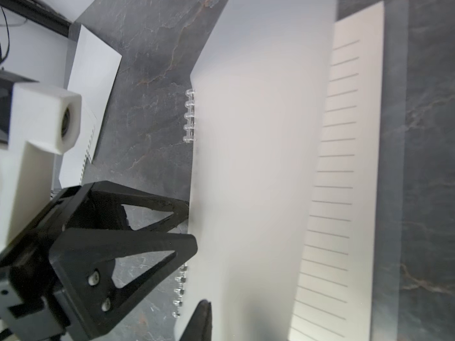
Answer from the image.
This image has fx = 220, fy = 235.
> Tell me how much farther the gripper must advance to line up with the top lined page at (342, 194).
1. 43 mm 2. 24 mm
1. 43 mm
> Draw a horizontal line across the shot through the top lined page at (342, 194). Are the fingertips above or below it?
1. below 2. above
1. below
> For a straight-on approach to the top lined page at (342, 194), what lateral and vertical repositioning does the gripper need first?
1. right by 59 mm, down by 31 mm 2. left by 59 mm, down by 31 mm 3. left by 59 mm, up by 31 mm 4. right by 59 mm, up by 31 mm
4. right by 59 mm, up by 31 mm
